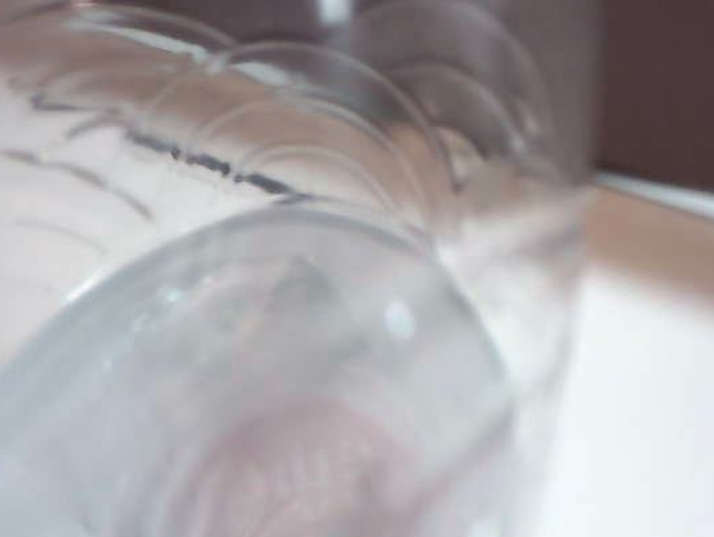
1. How far is it from the spot at pixel column 589, row 193 over to the spot at pixel column 623, row 86? Report lengths in mm. A rough figure will do. Answer in JSON.
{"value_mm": 80}
2. Quick one: depth of the spot at pixel column 617, row 409? Report lengths in mm. A rough figure will do. Answer in JSON.
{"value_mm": 292}
3. The spot at pixel column 693, row 50 or the spot at pixel column 576, row 435: which one is nearer the camera? Answer in JSON.
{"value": "spot at pixel column 576, row 435"}
4. What distance is the spot at pixel column 647, row 167 from the camera at? Report lengths in mm. A rough figure will do. Answer in JSON.
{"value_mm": 424}
5. At what distance from the camera does the spot at pixel column 589, row 193 appear? Report lengths in mm. A rough figure will do. Answer in JSON.
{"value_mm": 447}
6. Estimate how far from the lens the spot at pixel column 623, row 86 is. Report lengths in mm. A rough figure will do. Answer in JSON.
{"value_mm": 397}
